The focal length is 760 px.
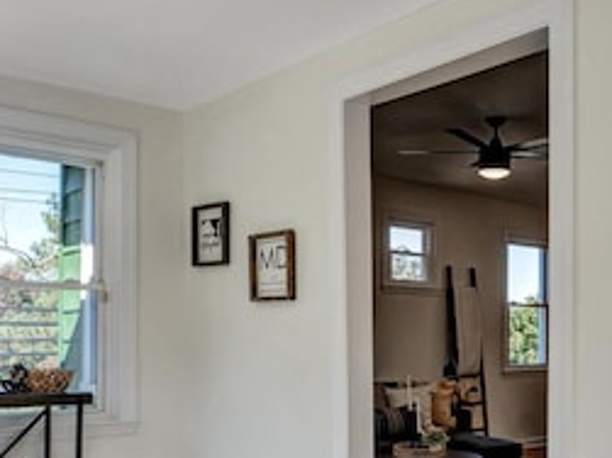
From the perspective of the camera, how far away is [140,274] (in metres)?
4.17

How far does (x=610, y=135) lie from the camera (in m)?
2.37

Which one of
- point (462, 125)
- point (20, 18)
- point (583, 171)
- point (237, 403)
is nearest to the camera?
point (583, 171)

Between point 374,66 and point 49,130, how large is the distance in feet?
5.76

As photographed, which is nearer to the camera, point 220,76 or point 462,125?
point 220,76

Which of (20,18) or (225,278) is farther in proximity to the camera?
(225,278)

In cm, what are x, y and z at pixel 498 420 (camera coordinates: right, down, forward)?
(206, 206, 787)

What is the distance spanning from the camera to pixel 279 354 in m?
3.62

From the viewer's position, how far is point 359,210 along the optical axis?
337 cm

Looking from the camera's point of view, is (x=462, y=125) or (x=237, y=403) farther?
(x=462, y=125)

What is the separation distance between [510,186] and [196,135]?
13.2 ft

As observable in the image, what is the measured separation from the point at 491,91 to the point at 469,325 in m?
3.58

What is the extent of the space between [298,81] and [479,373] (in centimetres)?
482

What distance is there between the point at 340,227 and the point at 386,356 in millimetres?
3888

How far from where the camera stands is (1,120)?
3.83m

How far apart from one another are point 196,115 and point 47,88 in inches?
31.3

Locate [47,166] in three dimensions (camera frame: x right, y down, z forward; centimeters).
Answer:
(-135, -31, 408)

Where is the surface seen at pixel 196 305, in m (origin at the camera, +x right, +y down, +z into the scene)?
(-0.61, 0.44, 4.24)

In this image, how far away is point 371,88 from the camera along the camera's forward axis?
3244mm

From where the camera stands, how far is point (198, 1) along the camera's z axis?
3.03 meters

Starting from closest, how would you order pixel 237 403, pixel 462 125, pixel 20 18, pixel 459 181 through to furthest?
1. pixel 20 18
2. pixel 237 403
3. pixel 462 125
4. pixel 459 181

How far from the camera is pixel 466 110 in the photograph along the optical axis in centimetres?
502

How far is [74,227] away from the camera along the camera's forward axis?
13.5 ft
